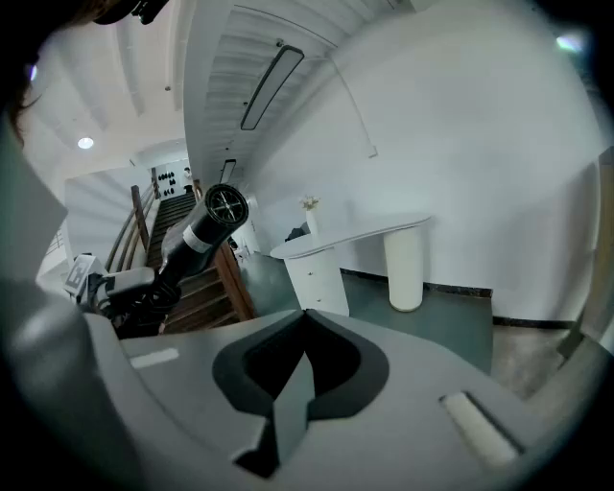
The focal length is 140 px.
depth of the surface at [211, 175] - 317 cm
depth at the surface at [382, 284] - 145 cm
nearer of the surface at [296, 228] and the surface at [254, 225] - The surface at [296, 228]
estimated 3D distance, the surface at [391, 220] to the surface at [204, 307] - 205 cm
the surface at [391, 220] distance from lens - 98 cm
sensor-to-surface at [204, 307] distance - 137 cm
line length the surface at [382, 284] to the surface at [296, 228] - 146 cm
